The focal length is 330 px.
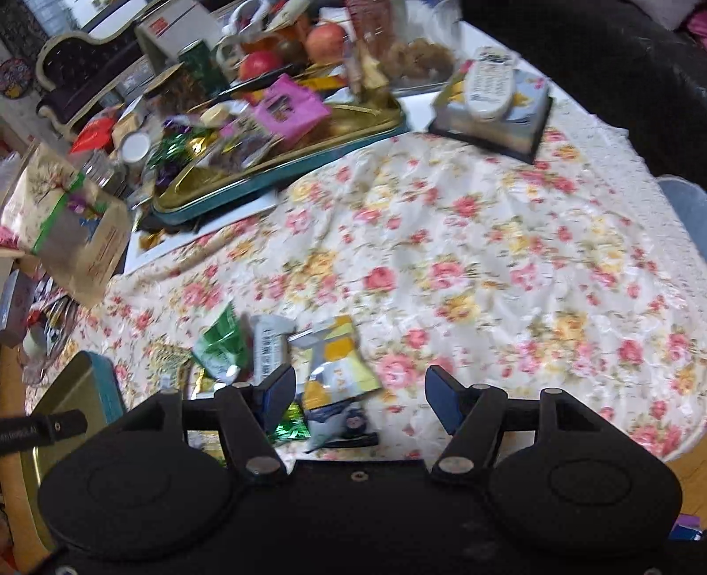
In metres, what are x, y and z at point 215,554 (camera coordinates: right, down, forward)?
(-0.021, 0.039, 0.033)

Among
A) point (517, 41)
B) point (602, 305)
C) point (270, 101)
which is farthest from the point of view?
point (517, 41)

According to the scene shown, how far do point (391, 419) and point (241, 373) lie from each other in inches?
4.94

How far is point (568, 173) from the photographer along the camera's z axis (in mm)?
277

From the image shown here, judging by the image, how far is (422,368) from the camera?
0.24 m

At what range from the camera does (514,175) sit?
0.28 meters

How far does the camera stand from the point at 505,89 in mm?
261

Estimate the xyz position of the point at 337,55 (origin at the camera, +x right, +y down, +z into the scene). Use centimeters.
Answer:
(-3.7, -36.1, 41.4)

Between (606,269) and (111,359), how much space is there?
53.7 centimetres

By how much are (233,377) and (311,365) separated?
0.07 m

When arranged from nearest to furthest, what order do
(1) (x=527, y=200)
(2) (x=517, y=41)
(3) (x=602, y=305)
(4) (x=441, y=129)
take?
(3) (x=602, y=305)
(1) (x=527, y=200)
(4) (x=441, y=129)
(2) (x=517, y=41)

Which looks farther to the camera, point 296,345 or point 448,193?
point 448,193

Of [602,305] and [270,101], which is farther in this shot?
[270,101]

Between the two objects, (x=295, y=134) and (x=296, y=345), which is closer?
(x=296, y=345)

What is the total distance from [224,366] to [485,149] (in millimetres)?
330

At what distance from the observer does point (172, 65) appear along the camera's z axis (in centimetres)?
39.7

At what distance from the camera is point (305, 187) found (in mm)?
318

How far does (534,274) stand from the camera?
24.5 cm

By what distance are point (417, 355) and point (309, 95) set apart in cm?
28.7

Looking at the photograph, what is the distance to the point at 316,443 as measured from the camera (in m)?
0.21

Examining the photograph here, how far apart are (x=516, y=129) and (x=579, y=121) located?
122 mm

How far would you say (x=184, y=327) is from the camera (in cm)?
30.3

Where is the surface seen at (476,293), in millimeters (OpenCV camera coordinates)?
(91, 3, 250)
